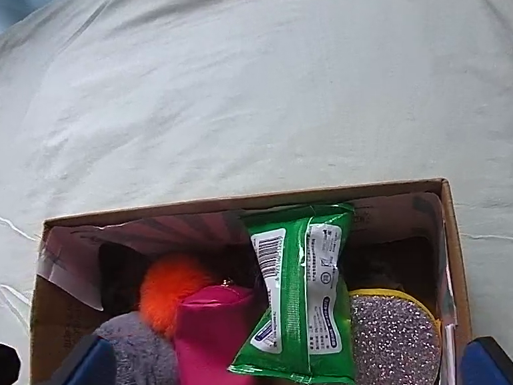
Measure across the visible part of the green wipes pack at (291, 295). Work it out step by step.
Actual span ≈ 10.0 cm
Endpoints: (291, 207), (291, 379)
Apparent span = 379 - 207 = 172 px
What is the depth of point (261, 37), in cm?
41.5
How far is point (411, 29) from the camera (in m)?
0.363
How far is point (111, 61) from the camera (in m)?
0.484
